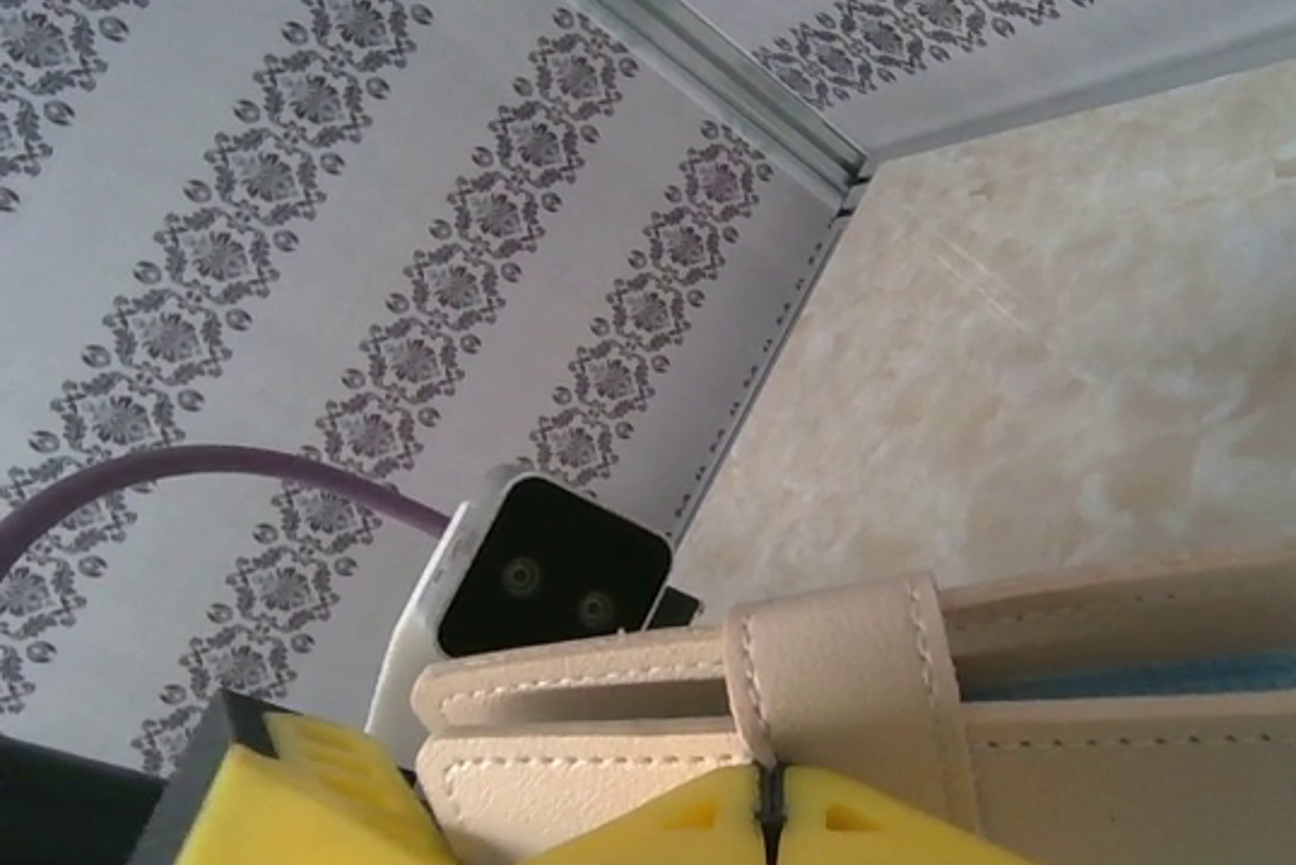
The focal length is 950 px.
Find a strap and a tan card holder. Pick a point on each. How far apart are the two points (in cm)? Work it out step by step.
Strap: pixel (844, 683), depth ~ 9.2 cm
Tan card holder: pixel (1277, 827), depth ~ 8.8 cm
Gap in the image plane ~ 4.2 cm
Depth gap = 9.2 - 8.8 = 0.4 cm
Total distance = sqrt(gap in the image plane**2 + depth gap**2) = sqrt(4.2**2 + 0.4**2) = 4.2 cm
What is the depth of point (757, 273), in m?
0.776
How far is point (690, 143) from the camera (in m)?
0.735
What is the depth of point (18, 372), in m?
0.564
